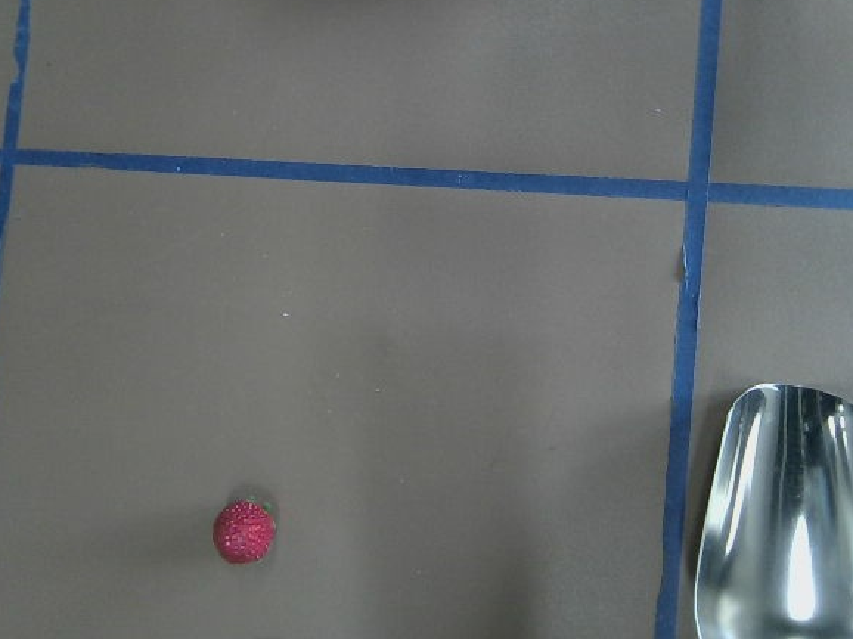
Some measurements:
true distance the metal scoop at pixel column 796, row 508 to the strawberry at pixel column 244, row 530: 10.7 inches
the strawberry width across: 1.2 inches
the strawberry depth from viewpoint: 13.9 inches
